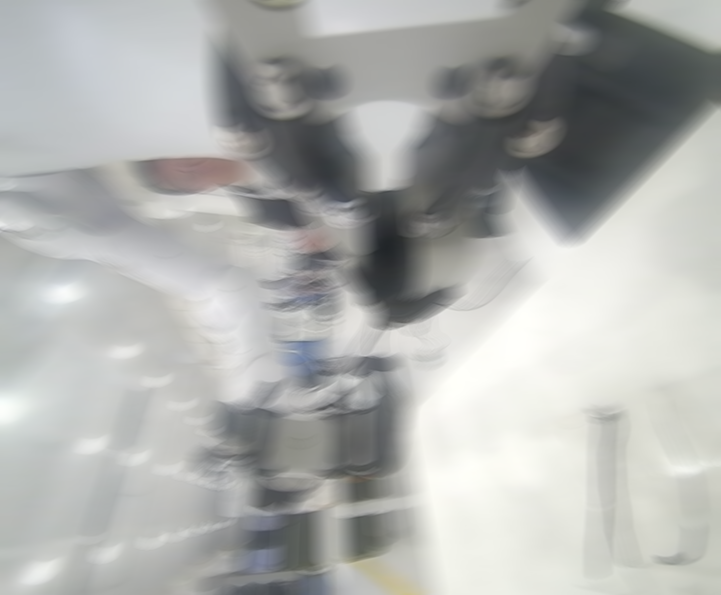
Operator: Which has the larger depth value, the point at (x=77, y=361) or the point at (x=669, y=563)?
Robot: The point at (x=77, y=361)
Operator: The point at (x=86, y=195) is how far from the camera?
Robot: 44.1 cm
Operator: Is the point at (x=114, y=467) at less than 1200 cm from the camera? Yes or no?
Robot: Yes
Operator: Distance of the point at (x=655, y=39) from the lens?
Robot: 40.2 cm
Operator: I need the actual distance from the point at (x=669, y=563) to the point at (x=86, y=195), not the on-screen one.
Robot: 70.7 cm
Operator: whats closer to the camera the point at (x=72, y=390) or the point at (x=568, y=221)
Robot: The point at (x=568, y=221)
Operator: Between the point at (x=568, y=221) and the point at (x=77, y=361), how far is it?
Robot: 576.2 cm
